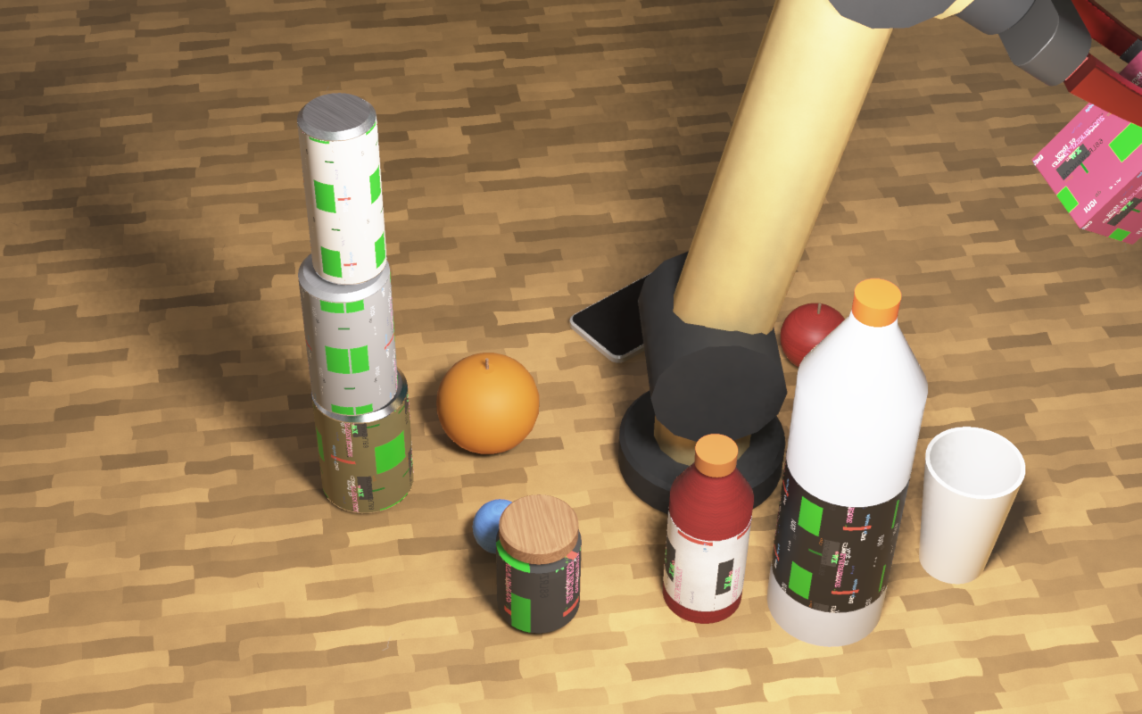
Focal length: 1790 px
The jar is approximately 0.2 feet in width.
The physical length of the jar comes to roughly 0.3 feet.
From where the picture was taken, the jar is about 4.2 feet away.
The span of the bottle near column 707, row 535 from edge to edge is 0.2 feet.
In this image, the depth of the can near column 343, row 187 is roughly 4.0 feet.
